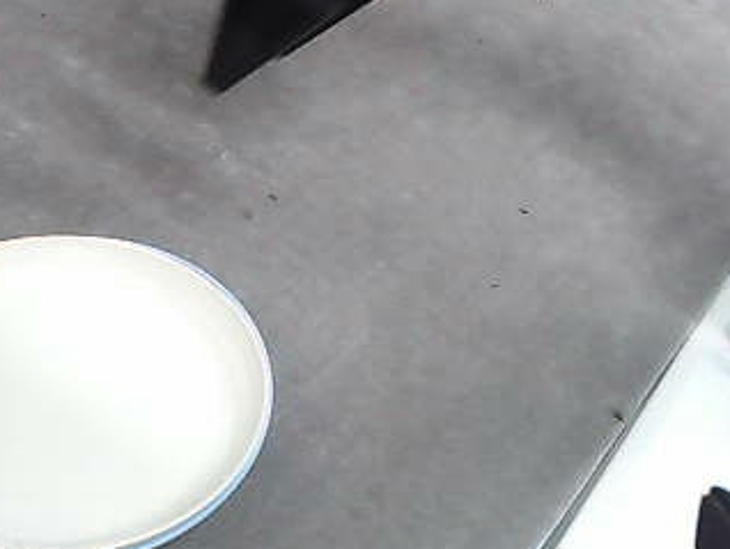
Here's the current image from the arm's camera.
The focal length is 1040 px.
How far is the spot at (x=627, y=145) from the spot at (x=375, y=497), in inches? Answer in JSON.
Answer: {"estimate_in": 14.0}
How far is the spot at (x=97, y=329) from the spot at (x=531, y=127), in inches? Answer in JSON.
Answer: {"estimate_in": 13.9}
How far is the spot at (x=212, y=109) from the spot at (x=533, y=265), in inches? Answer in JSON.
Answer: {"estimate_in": 9.5}
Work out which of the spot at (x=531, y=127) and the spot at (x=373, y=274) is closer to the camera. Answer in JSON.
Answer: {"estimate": "spot at (x=373, y=274)"}
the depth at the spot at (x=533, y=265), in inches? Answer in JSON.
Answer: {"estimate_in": 25.9}
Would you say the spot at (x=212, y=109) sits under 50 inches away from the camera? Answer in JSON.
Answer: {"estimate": true}
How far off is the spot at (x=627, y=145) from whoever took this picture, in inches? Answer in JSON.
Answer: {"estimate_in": 29.7}
